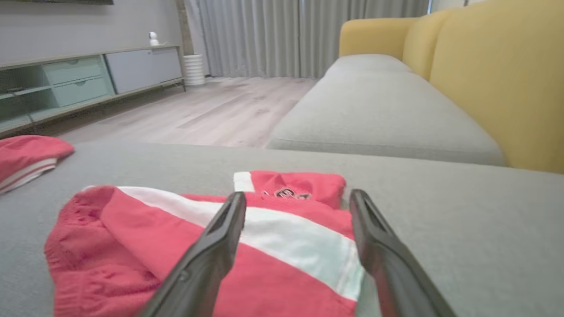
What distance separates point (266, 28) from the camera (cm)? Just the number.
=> 363.8
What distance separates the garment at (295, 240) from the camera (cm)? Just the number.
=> 19.0
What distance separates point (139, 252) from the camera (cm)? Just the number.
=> 18.8
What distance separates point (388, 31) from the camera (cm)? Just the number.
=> 245.2
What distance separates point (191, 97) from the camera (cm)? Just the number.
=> 279.1
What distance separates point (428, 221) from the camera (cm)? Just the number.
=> 25.2
